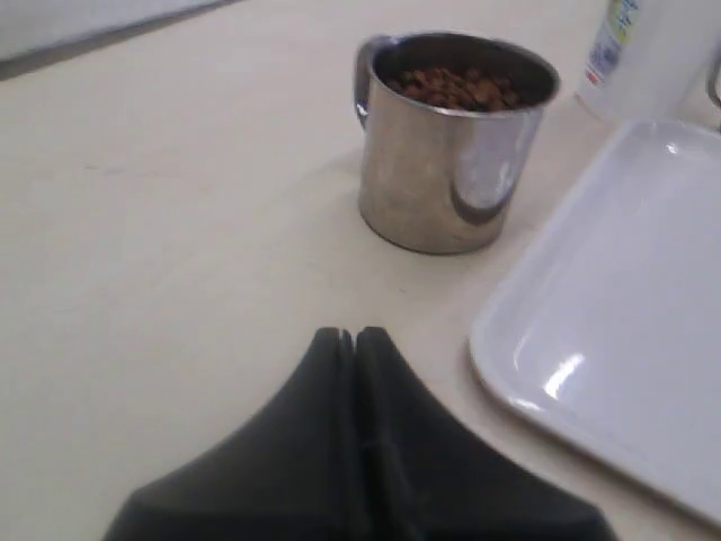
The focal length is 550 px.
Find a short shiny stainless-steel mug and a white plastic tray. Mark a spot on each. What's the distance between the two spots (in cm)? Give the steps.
Short shiny stainless-steel mug: pixel (442, 168), depth ≈ 22.9 cm
White plastic tray: pixel (597, 340), depth ≈ 22.6 cm
Difference in the image plane ≈ 9.4 cm
Depth difference = 22.9 - 22.6 = 0.3 cm
Straight-line distance = sqrt(difference in the image plane^2 + depth difference^2) = sqrt(9.4^2 + 0.3^2) = 9.4 cm
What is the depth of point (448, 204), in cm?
24.2
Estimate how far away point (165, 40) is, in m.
0.433
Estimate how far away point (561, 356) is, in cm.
21.9
